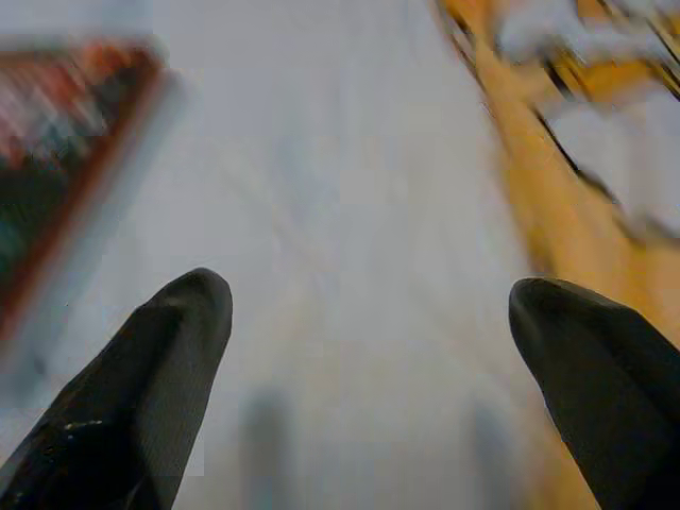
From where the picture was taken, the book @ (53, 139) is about 0.199 m away.
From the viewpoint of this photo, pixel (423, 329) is 0.161 m away.
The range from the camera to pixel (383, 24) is 0.302 m.
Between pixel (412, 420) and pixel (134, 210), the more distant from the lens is pixel (134, 210).
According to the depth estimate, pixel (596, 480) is 0.073 m from the camera.
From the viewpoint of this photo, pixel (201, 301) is 0.086 m away.
